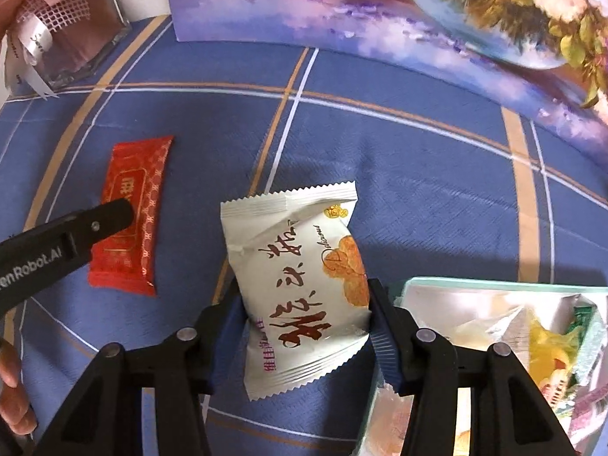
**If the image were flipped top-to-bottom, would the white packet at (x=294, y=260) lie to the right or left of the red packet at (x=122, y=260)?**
right

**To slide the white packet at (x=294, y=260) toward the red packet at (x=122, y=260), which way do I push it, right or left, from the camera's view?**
left

